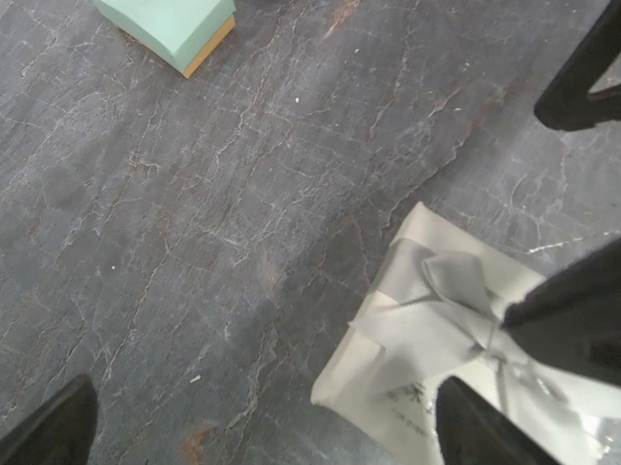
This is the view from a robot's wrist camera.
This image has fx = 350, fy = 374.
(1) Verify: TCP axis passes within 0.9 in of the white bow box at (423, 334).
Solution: no
